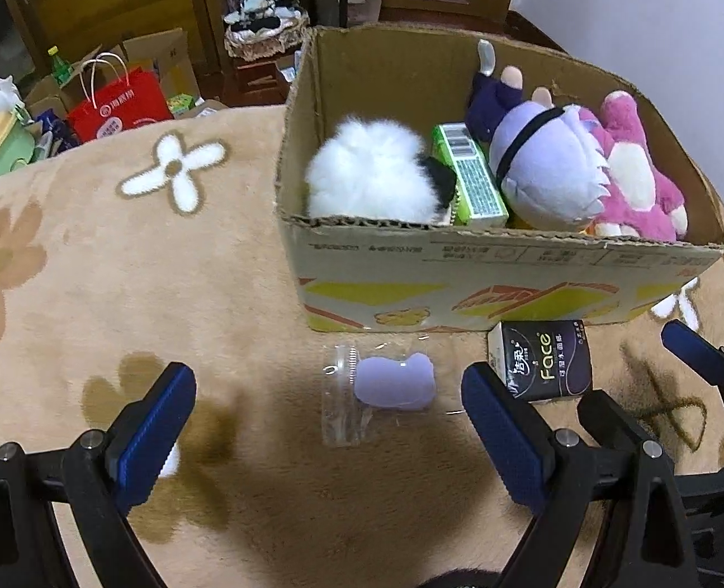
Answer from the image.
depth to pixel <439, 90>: 19.3 centimetres
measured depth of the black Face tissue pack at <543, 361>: 17.2 centimetres
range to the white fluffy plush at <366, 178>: 12.2 centimetres
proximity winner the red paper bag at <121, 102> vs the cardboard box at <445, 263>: the cardboard box
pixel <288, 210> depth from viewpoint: 10.7 centimetres
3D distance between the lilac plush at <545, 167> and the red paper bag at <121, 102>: 82.8 centimetres
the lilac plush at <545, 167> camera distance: 13.8 centimetres
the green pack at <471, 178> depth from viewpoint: 17.7 centimetres
